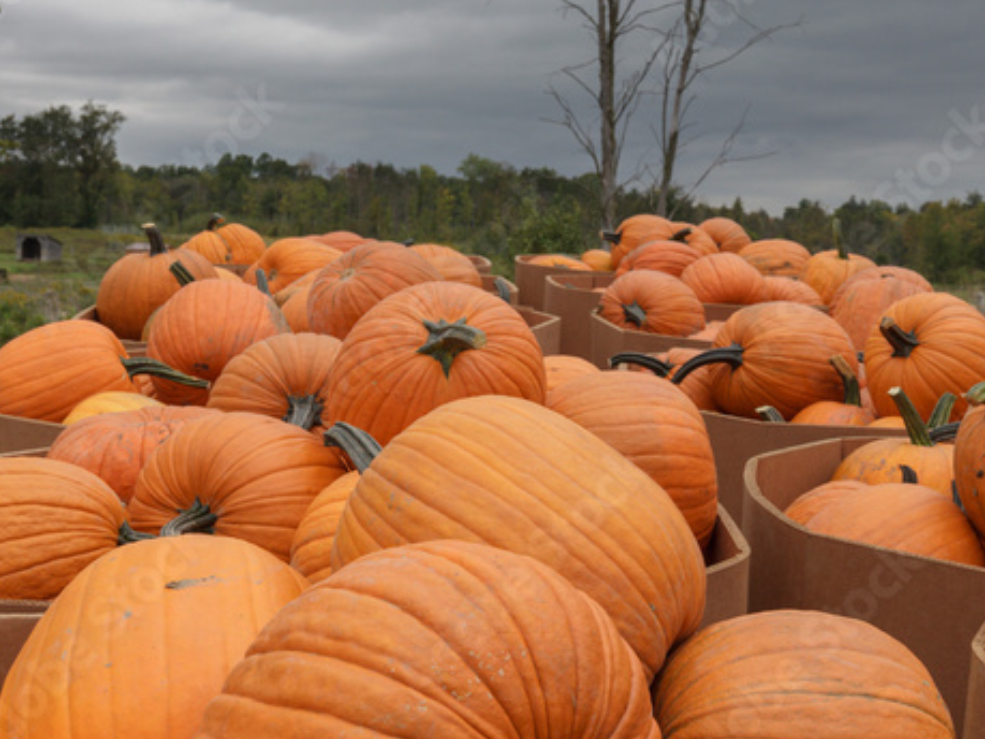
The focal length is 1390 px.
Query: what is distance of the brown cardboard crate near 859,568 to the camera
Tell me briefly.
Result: Around 1.66m.
